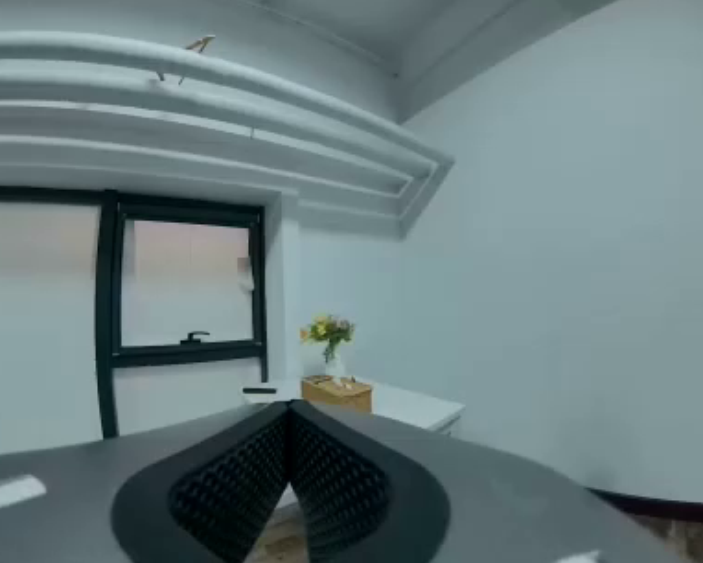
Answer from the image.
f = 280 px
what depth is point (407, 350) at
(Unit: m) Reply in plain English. Maybe 2.05 m.
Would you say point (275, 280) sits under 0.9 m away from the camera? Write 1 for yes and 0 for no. 0
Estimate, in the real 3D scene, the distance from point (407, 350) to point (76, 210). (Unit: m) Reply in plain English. It's about 2.28 m.
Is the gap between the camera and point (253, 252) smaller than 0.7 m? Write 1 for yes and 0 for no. 0
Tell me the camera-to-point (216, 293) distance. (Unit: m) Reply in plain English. I'd say 1.52 m.
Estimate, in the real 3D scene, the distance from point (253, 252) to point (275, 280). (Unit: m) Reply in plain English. About 0.28 m apart.
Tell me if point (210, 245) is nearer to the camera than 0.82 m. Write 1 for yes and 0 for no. 0
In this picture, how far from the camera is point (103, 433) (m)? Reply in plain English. The camera is 0.98 m from point (103, 433).
